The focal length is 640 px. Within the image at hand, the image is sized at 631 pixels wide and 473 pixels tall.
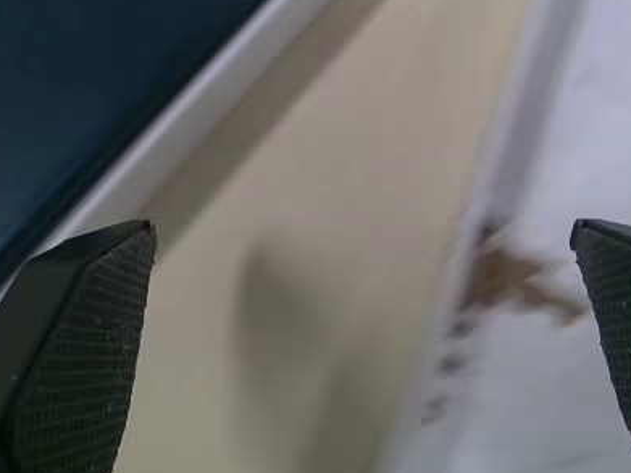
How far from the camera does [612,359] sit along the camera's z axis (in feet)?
0.303

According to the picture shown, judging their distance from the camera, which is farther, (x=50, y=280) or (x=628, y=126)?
(x=628, y=126)

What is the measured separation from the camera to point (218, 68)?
140mm

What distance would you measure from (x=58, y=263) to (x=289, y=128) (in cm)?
8.1

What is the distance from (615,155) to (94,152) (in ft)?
0.387

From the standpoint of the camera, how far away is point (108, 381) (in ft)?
0.261

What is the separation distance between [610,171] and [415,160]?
4.6cm

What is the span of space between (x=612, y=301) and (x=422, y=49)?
86 mm

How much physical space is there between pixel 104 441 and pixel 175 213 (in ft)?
0.225

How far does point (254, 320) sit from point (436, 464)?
0.047 meters

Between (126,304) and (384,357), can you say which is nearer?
(126,304)

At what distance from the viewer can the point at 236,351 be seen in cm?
13.4

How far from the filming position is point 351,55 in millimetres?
154

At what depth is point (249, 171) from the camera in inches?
5.68

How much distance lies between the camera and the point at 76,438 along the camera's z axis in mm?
69

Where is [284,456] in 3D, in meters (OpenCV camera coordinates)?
(-0.006, 0.044, 0.130)

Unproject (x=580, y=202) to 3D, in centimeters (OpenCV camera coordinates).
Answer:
(6.1, -0.8, 14.6)

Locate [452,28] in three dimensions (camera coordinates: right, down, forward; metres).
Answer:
(0.034, -0.052, 0.157)

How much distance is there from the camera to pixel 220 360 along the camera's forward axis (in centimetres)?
13.3

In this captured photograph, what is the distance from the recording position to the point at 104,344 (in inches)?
3.06

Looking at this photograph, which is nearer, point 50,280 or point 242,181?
point 50,280
